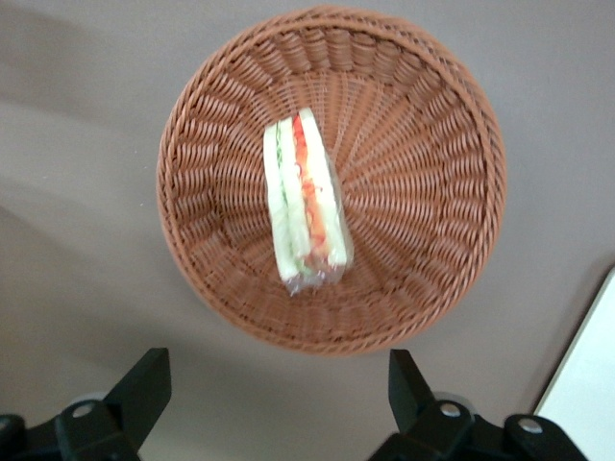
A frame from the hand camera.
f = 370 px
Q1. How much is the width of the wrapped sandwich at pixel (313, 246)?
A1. The real-world width of the wrapped sandwich at pixel (313, 246) is close to 5.3 cm.

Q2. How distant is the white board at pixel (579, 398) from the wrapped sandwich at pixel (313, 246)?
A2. Between the wrapped sandwich at pixel (313, 246) and the white board at pixel (579, 398), the distance is 36.2 cm.

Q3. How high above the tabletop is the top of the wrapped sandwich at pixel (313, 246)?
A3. The top of the wrapped sandwich at pixel (313, 246) is 12.9 cm above the tabletop.

